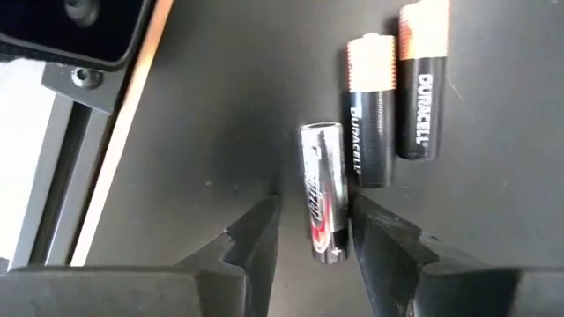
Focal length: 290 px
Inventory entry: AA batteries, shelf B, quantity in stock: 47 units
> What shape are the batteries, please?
The batteries are cylindrical.
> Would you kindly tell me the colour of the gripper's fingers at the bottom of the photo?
The gripper's fingers are black.
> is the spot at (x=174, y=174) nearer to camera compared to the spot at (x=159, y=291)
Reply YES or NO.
NO.
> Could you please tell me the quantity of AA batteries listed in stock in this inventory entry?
47 units
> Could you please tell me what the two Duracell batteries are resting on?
The two Duracell batteries are resting on a dark, flat surface.
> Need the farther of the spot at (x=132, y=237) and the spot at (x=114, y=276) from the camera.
The spot at (x=132, y=237).
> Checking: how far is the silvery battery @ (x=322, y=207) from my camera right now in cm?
About 10.1 cm.
